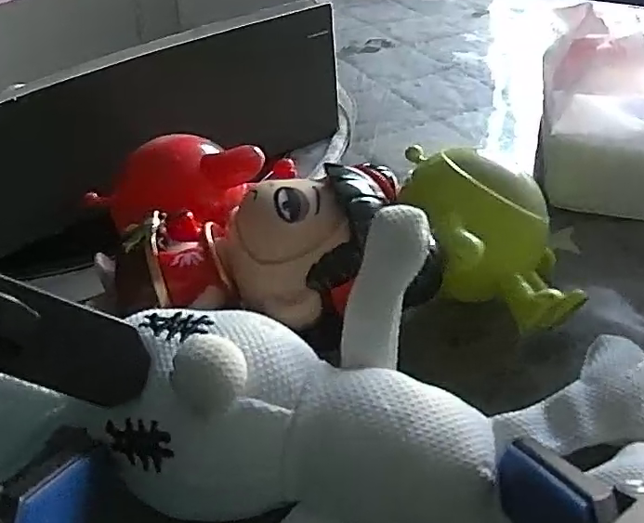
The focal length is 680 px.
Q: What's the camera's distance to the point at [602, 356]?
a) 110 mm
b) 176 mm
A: b) 176 mm
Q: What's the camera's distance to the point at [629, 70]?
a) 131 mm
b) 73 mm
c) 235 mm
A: c) 235 mm
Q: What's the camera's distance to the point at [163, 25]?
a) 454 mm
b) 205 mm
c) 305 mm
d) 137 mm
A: a) 454 mm
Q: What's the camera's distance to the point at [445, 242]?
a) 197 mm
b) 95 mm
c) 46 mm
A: a) 197 mm
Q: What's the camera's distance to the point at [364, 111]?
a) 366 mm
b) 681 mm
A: a) 366 mm
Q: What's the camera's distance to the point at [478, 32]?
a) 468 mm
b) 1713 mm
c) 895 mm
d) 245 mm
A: a) 468 mm
